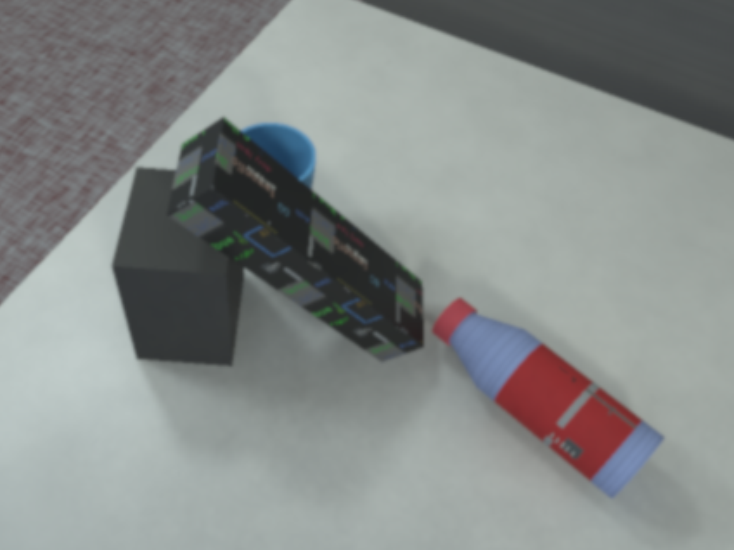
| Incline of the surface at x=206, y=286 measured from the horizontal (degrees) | 90 |
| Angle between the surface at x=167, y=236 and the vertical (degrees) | 90 |
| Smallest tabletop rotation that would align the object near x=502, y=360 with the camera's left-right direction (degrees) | 43 |
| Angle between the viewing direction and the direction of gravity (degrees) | 36 |
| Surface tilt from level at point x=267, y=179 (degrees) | 47 |
